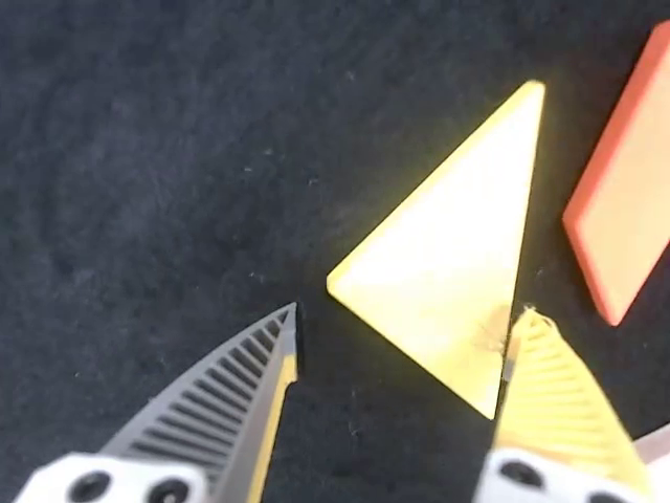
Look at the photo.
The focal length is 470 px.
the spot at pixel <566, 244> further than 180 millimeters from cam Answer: no
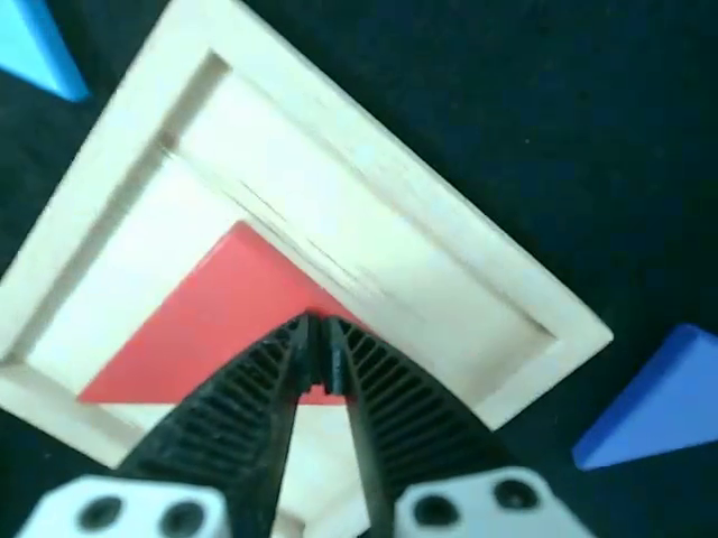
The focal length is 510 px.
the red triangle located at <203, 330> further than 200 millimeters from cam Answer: no
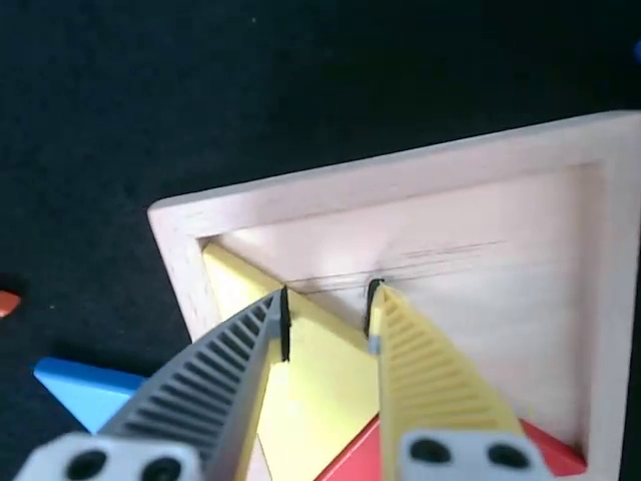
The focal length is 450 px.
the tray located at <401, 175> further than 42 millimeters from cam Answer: yes
